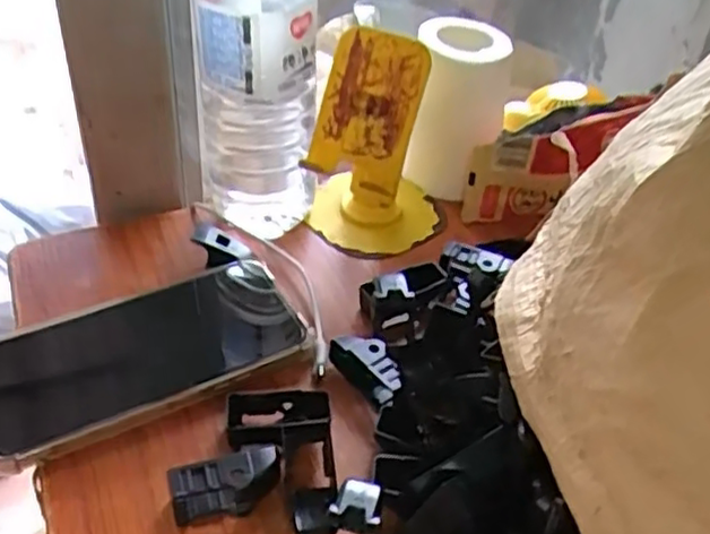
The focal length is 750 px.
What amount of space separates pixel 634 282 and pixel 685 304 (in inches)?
0.74

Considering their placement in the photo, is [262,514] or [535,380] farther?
[262,514]

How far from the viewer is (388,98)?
44.6 centimetres

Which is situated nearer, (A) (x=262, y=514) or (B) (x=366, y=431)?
(A) (x=262, y=514)

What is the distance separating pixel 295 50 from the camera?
1.381 feet

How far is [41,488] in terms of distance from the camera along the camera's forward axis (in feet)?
1.122

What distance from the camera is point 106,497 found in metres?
0.341

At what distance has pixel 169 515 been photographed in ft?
1.092

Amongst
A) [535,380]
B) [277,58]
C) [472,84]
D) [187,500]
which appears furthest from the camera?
[472,84]

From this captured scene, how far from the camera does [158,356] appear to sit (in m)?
0.584

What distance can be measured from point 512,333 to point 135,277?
0.251 m

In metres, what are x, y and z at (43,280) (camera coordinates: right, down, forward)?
(-0.186, 0.008, 0.449)

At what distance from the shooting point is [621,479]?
0.720 feet

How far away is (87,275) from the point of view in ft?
1.502

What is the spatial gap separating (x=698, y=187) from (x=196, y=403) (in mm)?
266

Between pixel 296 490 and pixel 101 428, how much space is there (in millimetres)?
97

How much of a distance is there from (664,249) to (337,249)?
0.311 meters

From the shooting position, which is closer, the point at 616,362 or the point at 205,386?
the point at 616,362

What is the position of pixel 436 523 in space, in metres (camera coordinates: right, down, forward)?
(0.033, 0.103, 0.303)

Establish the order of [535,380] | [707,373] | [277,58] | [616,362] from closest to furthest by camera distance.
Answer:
[707,373], [616,362], [535,380], [277,58]

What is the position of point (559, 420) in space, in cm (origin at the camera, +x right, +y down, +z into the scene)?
(6.8, 5.1, 24.9)

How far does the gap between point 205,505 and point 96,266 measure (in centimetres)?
19.4

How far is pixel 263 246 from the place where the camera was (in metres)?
0.479
